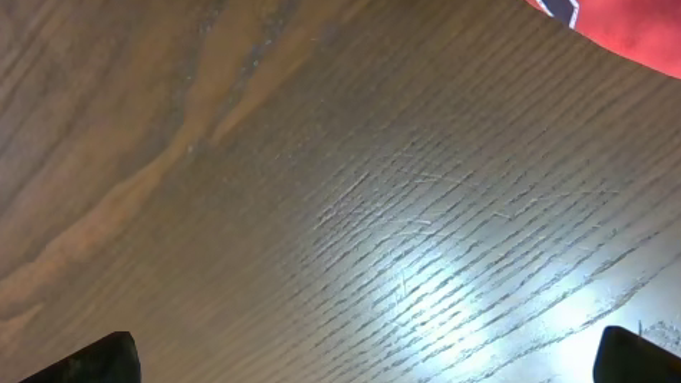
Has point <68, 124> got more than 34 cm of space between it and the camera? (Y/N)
N.
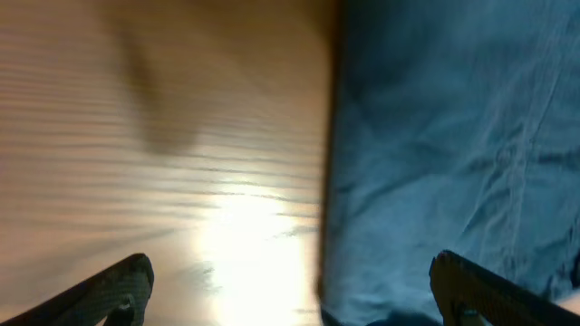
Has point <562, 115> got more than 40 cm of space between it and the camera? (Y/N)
N.
